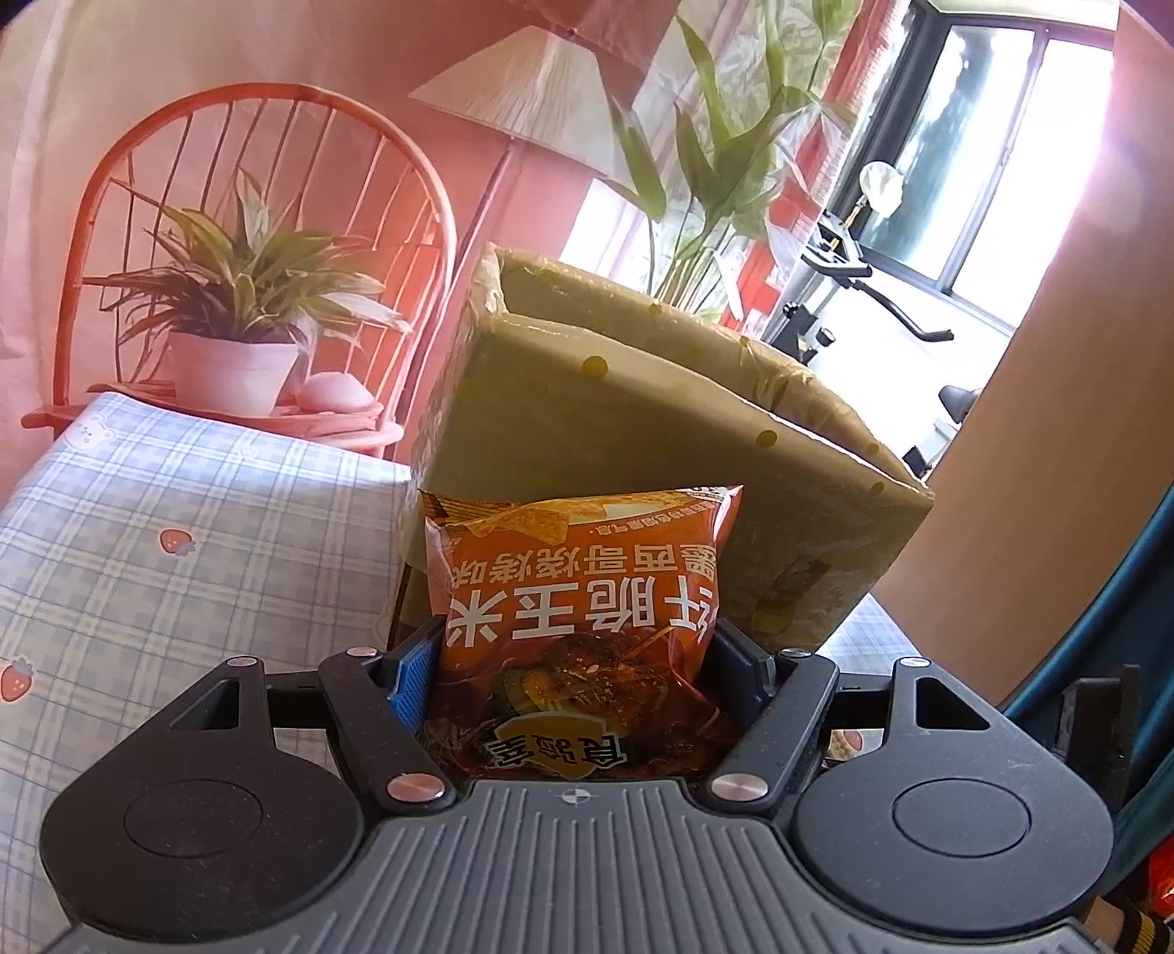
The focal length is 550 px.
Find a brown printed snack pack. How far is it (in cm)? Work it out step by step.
Pixel: (580, 610)
Edge pixels: (445, 633), (712, 633)
Apparent size = 712 − 445 = 267 px
Physical size ≈ 6.1 cm
Depth = focal length × physical size ÷ apparent size = 550 × 6.1 ÷ 267 = 12.6 cm
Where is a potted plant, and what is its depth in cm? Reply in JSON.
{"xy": [246, 299], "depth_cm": 43.3}
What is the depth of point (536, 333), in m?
0.214
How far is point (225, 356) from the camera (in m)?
0.450
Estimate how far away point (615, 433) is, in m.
0.240
